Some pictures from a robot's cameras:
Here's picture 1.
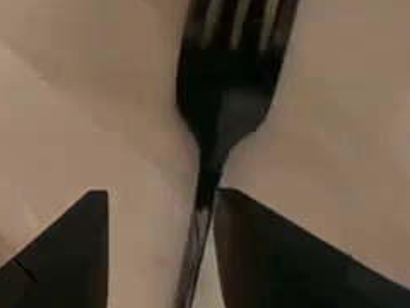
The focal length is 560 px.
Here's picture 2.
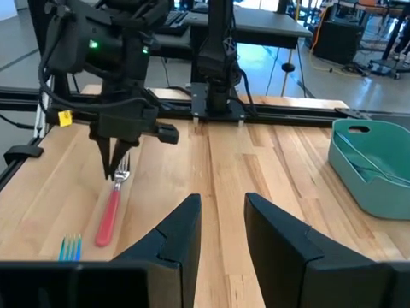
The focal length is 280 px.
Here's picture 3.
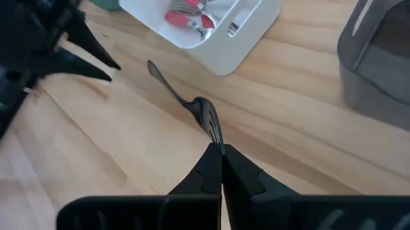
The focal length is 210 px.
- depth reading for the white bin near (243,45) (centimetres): 24.5
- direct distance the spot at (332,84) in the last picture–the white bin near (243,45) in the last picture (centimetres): 10.4
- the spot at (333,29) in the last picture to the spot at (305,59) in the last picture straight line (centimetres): 4.3
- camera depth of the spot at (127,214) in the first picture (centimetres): 14.9
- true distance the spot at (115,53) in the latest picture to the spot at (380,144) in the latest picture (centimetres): 42.8
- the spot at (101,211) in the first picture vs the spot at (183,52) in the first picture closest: spot at (101,211) in the first picture
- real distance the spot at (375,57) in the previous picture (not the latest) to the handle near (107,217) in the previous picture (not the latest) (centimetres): 531.2
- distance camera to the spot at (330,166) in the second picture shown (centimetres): 55.2
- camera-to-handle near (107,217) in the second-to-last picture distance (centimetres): 38.8
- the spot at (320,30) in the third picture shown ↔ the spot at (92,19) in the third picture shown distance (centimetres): 50.3
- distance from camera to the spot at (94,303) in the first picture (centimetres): 8.0
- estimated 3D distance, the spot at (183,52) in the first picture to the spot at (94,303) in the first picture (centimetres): 7.5
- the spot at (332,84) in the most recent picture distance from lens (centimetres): 20.6
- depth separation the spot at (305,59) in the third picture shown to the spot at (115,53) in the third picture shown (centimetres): 18.4
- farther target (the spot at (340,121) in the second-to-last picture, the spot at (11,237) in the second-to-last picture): spot at (340,121) in the second-to-last picture
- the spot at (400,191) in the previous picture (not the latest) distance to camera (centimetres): 39.5
